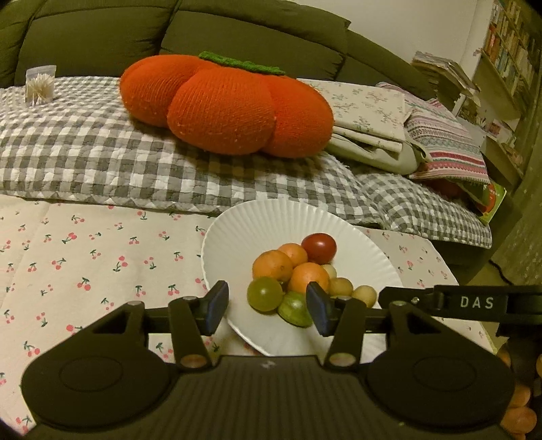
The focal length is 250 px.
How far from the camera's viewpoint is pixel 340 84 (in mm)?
591

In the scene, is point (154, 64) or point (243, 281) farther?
point (154, 64)

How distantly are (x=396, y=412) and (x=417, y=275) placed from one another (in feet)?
1.179

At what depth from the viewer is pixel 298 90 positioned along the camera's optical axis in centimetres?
32.2

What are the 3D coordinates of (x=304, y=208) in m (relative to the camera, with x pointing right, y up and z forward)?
(0.044, 0.023, 0.309)

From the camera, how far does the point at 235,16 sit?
578 mm

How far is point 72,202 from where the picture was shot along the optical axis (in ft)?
0.765

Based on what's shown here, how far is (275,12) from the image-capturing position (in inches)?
23.22

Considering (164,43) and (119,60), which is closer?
(119,60)

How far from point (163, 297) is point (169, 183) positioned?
136 millimetres

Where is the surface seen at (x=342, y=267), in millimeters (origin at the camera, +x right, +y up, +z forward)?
(86, -46, 281)

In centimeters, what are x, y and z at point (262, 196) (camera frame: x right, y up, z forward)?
(-0.7, 3.9, 31.6)

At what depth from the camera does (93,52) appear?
1.581 ft

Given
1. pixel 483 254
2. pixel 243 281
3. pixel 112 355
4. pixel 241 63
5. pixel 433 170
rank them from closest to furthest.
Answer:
pixel 112 355
pixel 243 281
pixel 241 63
pixel 433 170
pixel 483 254

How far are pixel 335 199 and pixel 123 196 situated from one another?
0.939 ft

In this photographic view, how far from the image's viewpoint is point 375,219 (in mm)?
355

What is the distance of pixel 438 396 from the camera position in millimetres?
39

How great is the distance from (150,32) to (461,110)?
161.2 cm

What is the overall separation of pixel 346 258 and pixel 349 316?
211mm

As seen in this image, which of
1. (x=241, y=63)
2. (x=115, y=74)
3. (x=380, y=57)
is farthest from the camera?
(x=380, y=57)

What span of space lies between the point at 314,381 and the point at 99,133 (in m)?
0.343

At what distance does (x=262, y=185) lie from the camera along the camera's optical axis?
32.3cm

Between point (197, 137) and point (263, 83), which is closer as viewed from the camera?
point (197, 137)
